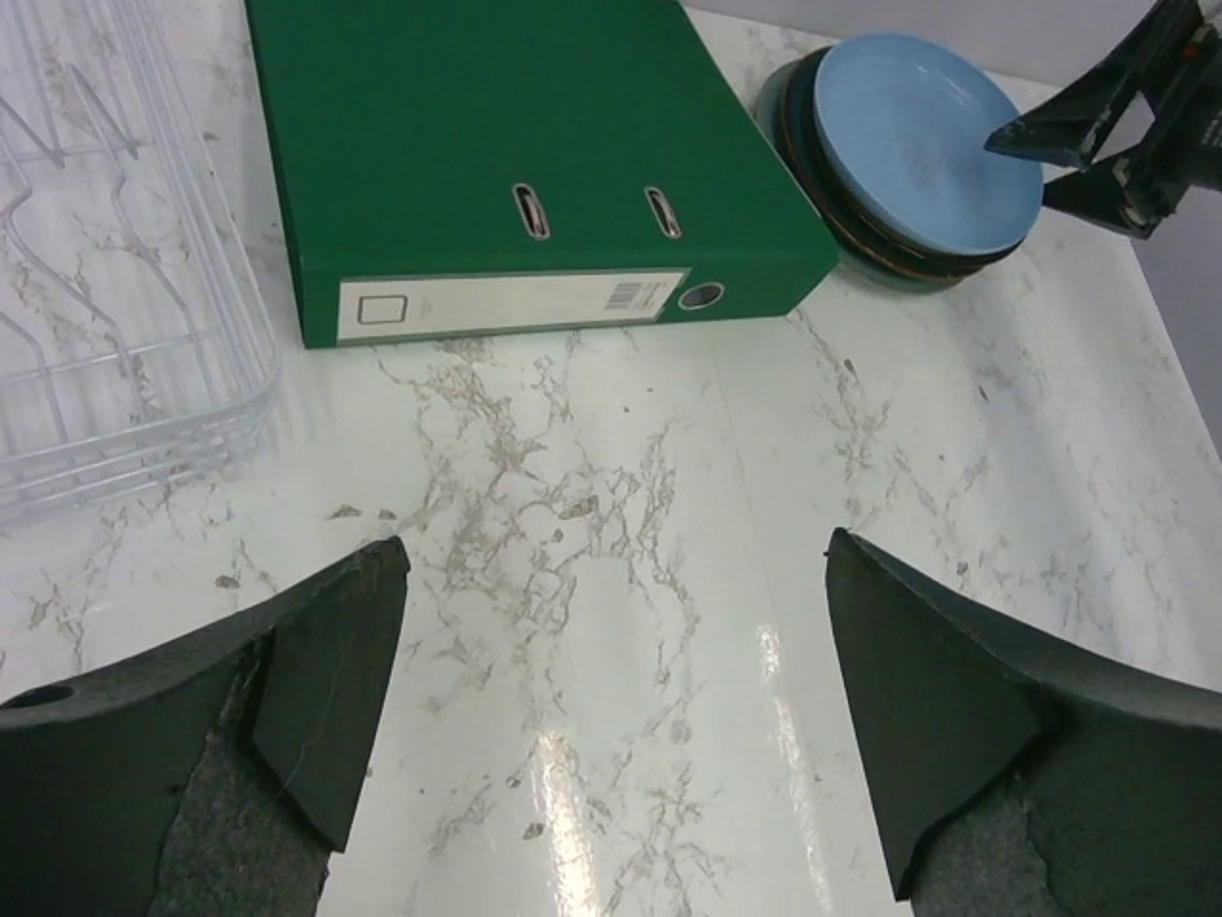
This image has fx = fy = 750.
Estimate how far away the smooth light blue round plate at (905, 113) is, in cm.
56.2
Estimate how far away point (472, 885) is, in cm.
34.8
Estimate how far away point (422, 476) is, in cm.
40.0
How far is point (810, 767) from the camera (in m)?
0.432
